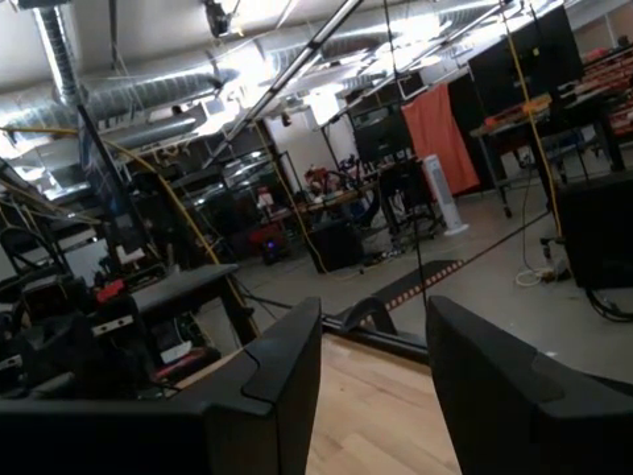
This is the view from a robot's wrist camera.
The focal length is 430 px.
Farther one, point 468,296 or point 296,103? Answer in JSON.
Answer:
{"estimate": "point 296,103"}
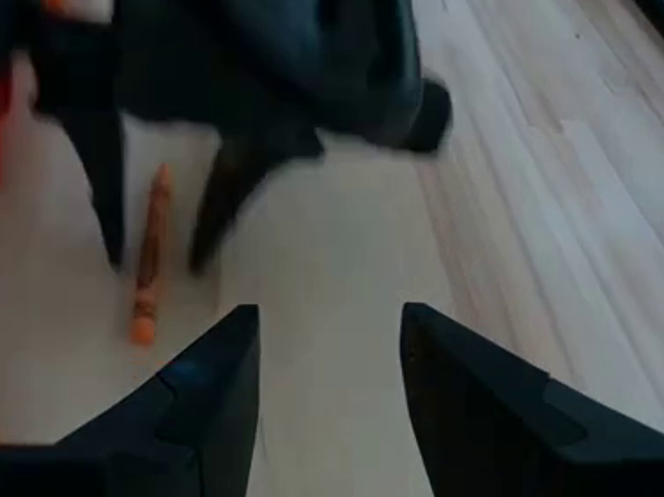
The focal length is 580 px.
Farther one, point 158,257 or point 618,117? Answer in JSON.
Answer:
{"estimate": "point 618,117"}
